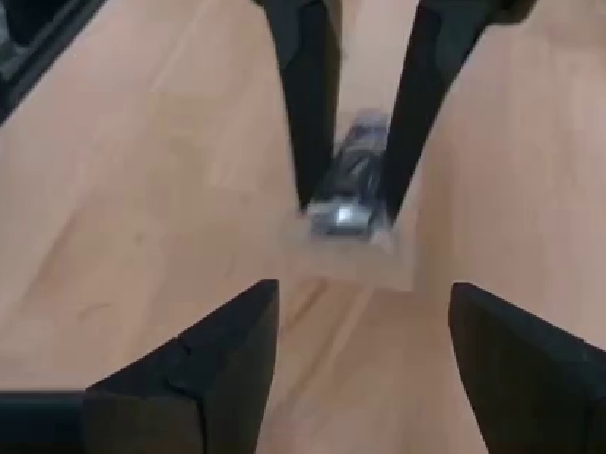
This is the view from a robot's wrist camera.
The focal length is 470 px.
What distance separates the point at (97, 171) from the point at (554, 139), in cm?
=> 21.0 centimetres
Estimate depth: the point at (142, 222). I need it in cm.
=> 19.3 centimetres
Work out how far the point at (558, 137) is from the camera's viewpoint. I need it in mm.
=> 219 millimetres
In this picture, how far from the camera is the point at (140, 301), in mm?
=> 173 millimetres
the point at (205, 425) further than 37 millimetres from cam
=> Yes
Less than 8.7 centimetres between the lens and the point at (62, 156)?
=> No
